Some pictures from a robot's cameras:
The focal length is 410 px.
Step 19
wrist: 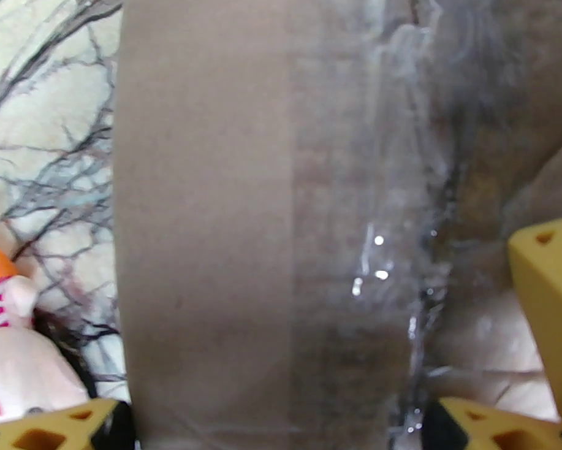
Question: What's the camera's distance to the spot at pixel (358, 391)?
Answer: 8.7 centimeters

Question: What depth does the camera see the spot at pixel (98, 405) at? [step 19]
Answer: 8.3 centimeters

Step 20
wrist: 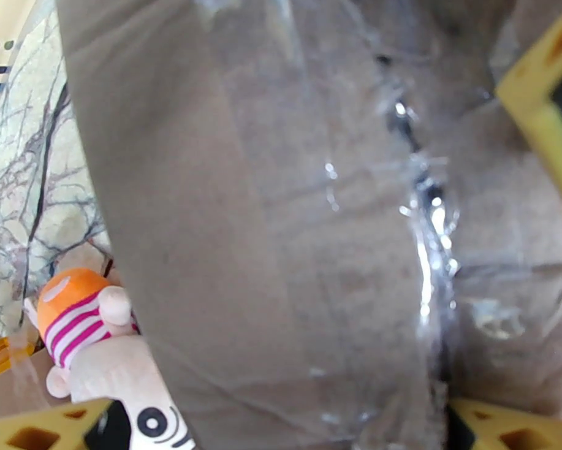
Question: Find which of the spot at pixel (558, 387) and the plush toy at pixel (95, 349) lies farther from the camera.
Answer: the plush toy at pixel (95, 349)

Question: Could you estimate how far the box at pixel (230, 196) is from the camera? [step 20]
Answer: 7.7 centimeters

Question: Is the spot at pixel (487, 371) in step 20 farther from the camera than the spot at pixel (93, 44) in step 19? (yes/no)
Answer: no

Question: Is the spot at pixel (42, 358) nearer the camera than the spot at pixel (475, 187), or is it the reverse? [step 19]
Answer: the spot at pixel (475, 187)

